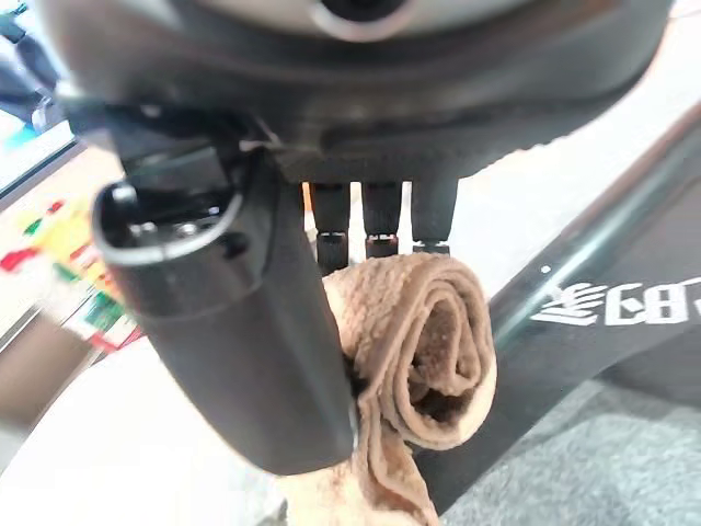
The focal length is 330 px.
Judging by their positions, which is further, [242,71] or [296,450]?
[296,450]

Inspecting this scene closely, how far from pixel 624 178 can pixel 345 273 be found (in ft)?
0.614

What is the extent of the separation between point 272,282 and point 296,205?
16mm

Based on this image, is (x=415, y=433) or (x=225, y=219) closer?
(x=225, y=219)

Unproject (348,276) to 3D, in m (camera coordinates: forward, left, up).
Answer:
(0.104, 0.001, -0.001)

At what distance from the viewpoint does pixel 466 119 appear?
0.182ft

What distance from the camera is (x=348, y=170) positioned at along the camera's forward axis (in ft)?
0.224

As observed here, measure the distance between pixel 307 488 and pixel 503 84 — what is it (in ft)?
0.357

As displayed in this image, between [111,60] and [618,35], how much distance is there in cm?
7.0

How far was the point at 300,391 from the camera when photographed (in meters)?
0.078

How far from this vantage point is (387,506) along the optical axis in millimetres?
96

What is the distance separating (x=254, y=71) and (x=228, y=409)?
0.069 m

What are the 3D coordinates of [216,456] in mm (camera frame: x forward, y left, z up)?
(232, 95, -128)

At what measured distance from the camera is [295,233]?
0.219 ft

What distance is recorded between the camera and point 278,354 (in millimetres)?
71

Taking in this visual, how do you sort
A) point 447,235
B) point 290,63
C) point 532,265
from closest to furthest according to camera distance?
point 290,63 → point 447,235 → point 532,265

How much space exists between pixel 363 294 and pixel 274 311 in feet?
0.120

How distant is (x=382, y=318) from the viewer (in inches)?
3.57

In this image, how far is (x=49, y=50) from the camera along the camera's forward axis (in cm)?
4.4

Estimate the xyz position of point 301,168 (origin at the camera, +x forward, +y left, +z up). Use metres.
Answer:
(0.066, 0.010, 0.021)

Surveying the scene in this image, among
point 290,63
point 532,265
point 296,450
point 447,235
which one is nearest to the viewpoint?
point 290,63

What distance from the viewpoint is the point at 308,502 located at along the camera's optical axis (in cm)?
9.7
